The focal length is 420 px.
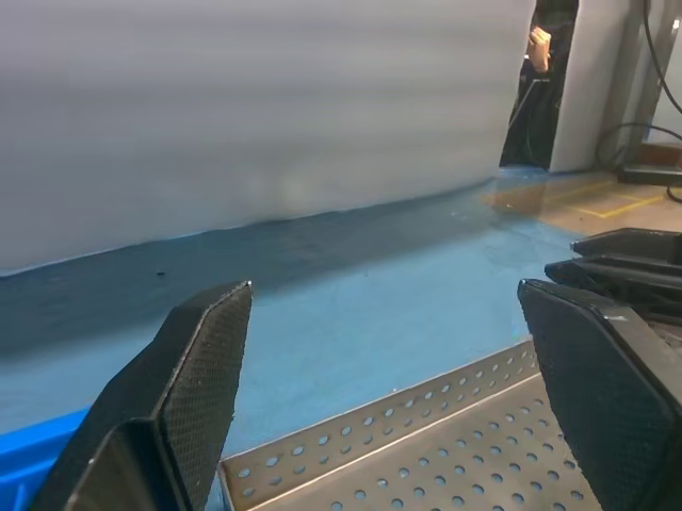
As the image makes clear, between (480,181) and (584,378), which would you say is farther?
(480,181)

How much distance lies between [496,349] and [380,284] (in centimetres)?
15.1

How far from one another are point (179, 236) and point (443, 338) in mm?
388

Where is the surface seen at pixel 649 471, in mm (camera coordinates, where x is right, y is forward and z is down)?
(46, 61, 32)

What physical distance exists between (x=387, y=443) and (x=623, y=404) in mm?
222

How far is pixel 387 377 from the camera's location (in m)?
0.325

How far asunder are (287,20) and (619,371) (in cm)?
57.3

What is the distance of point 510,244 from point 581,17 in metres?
0.590

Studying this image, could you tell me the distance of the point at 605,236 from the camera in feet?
0.819

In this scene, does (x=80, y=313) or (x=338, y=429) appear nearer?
(x=338, y=429)

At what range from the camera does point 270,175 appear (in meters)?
0.607

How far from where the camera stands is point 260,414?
292mm

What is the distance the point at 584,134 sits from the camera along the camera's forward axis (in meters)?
0.964

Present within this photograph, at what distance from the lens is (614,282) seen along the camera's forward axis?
19.9 cm

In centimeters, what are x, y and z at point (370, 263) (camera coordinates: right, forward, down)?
(3.4, 52.0, 0.9)

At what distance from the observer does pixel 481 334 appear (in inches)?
14.80

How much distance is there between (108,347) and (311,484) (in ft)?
0.775

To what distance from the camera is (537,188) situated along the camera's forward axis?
846mm

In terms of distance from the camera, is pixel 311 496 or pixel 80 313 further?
pixel 80 313

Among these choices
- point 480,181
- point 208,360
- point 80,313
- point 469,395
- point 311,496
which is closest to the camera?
point 208,360

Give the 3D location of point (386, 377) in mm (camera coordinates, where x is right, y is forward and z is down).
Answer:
(34, 325, 95)

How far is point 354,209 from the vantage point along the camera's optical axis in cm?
72.0

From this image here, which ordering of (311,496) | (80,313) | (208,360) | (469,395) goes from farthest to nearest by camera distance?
(80,313) → (469,395) → (311,496) → (208,360)
